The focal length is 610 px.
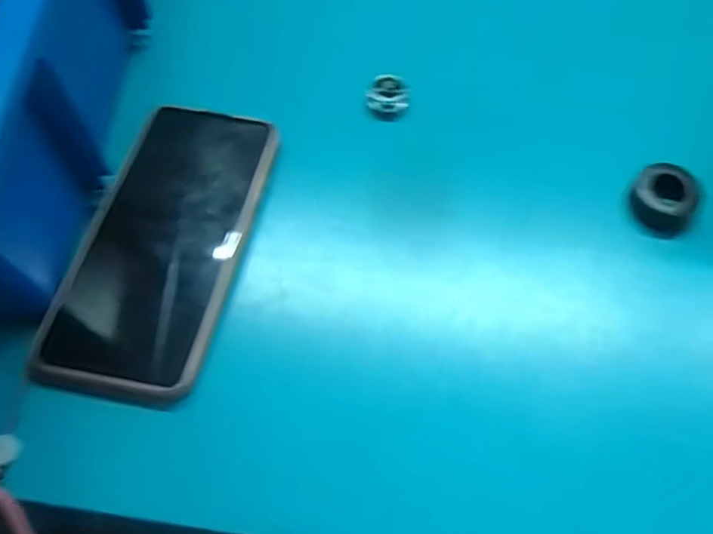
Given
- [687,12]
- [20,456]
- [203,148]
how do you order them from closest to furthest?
[20,456] → [203,148] → [687,12]

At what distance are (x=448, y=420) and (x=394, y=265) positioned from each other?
87 mm

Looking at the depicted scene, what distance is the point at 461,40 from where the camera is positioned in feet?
1.540

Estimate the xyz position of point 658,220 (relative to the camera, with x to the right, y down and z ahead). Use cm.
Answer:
(17.2, -2.6, 33.3)

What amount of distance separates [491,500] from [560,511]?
35 millimetres

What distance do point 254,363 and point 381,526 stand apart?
102 mm

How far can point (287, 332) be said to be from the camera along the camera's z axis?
0.316 meters

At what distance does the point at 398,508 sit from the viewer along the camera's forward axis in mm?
299

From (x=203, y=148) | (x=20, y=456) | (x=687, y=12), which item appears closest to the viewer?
(x=20, y=456)

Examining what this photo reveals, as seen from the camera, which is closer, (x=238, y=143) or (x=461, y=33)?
(x=238, y=143)

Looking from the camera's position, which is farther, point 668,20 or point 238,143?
point 668,20

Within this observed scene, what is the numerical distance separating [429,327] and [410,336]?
11 millimetres

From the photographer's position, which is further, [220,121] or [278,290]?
[220,121]

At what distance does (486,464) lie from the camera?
30.6cm

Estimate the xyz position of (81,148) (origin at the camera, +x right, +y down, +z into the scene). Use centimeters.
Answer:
(-14.5, -6.3, 33.0)

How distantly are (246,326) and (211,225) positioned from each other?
0.060m

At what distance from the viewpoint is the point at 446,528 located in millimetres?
299

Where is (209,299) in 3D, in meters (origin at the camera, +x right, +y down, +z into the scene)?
(-0.074, 0.017, 0.313)

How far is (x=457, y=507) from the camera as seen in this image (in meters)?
0.302

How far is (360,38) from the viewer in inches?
18.67

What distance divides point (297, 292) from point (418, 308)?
0.064 metres

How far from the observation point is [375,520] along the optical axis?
0.295 metres

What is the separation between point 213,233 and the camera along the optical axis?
32.8cm
